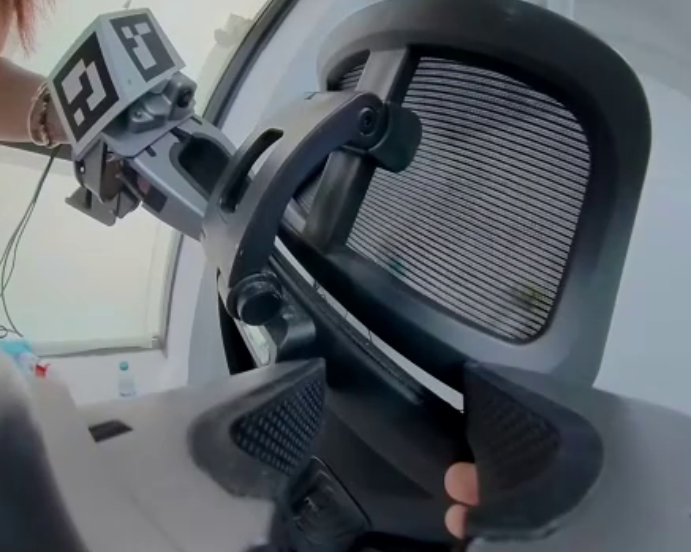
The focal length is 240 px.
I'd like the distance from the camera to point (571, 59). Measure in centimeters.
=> Approximately 4.7 centimetres.
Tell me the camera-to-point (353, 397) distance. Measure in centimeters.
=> That's 10.5 centimetres.
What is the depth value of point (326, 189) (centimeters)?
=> Roughly 11.5 centimetres.
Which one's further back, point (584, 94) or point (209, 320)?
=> Point (209, 320) is more distant.
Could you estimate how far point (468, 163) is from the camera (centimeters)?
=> 9.7 centimetres from the camera.
